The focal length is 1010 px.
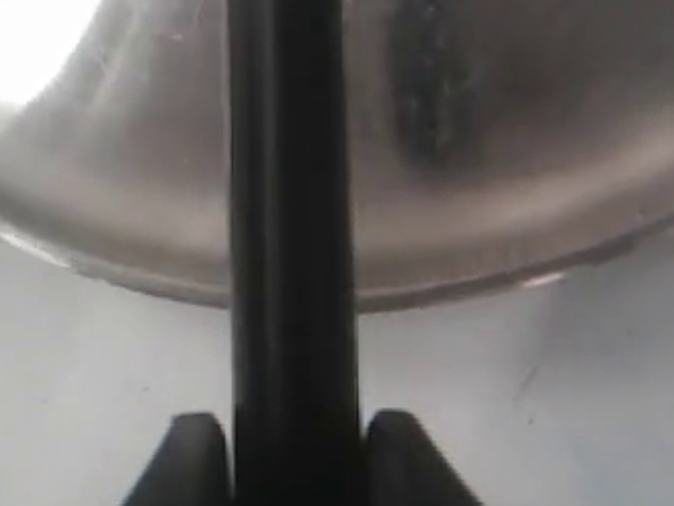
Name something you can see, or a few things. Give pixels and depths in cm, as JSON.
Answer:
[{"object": "dark blade", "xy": [287, 121], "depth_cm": 11.2}]

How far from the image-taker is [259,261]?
11.0cm

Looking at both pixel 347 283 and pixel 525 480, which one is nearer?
pixel 347 283

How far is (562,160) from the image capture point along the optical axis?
0.580 ft

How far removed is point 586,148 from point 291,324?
86 millimetres

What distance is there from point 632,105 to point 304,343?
9.2 centimetres

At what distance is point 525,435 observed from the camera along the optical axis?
7.40 inches

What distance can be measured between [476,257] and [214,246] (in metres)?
0.047

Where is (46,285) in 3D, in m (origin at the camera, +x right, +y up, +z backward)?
(-0.060, -0.007, -0.204)

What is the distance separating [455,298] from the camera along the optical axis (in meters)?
0.179

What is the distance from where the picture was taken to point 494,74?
0.178 meters

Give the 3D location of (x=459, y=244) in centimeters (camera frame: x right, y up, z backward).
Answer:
(2.1, 0.1, -17.9)

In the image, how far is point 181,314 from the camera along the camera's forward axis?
199 millimetres

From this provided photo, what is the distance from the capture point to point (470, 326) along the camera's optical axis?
18.8 cm

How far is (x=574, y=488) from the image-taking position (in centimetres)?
18.7

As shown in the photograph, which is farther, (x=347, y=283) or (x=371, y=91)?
(x=371, y=91)

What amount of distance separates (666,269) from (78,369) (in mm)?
114
